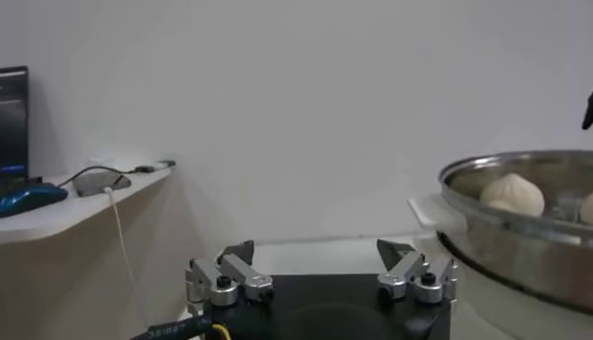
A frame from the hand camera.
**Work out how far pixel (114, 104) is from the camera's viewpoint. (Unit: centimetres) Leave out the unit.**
70

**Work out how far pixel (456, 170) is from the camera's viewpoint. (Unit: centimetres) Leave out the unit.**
43

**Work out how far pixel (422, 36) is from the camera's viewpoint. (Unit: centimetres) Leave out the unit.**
61

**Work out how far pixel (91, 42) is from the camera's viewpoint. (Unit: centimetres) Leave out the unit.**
68

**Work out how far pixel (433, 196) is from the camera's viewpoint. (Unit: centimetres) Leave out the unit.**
38

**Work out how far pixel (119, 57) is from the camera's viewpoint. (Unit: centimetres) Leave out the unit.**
68

